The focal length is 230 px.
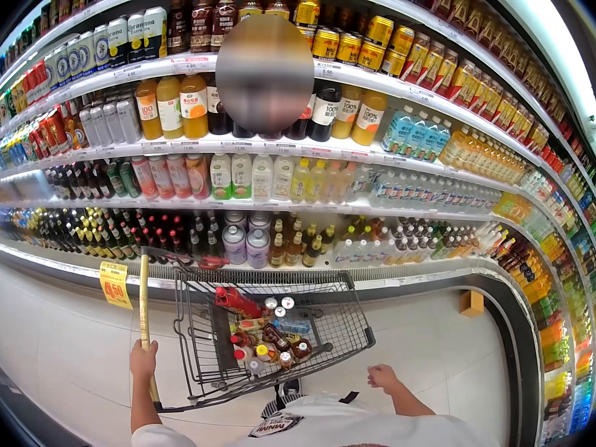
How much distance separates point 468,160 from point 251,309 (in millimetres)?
1155

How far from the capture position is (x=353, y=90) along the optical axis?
61.3 centimetres

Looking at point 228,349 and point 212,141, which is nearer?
point 212,141

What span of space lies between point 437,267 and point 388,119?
1.098 meters

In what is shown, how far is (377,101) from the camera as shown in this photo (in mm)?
623

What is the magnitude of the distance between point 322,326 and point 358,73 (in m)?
1.054

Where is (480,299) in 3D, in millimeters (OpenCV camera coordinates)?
(1534, 644, 1389)

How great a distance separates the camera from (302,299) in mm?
1090

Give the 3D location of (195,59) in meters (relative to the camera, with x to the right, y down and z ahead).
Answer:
(-0.260, -0.411, 0.422)

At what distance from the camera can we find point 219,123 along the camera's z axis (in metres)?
0.656

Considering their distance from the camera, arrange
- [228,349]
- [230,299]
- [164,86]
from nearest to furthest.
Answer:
[164,86] < [228,349] < [230,299]

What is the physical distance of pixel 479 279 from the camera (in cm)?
140.1

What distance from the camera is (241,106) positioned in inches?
23.75

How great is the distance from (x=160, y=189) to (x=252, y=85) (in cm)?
55.8

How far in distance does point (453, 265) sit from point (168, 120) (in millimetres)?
1787

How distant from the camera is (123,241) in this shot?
2.902ft

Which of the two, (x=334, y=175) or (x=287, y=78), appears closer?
(x=287, y=78)

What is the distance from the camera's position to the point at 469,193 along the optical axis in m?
0.968

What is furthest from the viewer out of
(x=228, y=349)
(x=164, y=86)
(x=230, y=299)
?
(x=230, y=299)

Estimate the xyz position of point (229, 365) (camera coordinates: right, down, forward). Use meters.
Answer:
(-0.255, 0.524, 0.702)

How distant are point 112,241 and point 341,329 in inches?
47.81

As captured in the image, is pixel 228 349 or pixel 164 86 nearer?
pixel 164 86

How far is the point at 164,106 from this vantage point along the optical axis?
1.744ft
